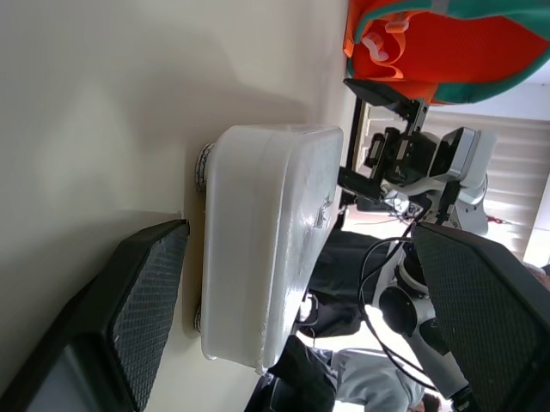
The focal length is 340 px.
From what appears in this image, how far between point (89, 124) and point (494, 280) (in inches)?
3.36

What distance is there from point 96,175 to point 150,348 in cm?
3.9

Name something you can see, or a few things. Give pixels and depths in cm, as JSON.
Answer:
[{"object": "box", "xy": [267, 249], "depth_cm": 9.2}]

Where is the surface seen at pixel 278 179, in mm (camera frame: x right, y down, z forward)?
(1, -7, 88)

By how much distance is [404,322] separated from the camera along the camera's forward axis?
413 millimetres

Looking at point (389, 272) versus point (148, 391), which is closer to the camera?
point (148, 391)

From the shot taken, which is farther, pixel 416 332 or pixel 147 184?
pixel 416 332

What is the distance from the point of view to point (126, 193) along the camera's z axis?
3.15 inches

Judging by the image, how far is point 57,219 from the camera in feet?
0.210

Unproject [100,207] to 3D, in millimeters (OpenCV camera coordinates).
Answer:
(-38, 0, 73)

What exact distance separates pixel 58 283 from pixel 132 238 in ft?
0.055

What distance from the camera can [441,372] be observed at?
38.0cm

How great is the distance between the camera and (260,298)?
9.8cm

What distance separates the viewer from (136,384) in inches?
2.61

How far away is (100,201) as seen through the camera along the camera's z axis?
73mm

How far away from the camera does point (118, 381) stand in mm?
61

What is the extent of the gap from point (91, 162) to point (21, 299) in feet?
0.093

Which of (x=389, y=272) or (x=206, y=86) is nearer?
(x=206, y=86)
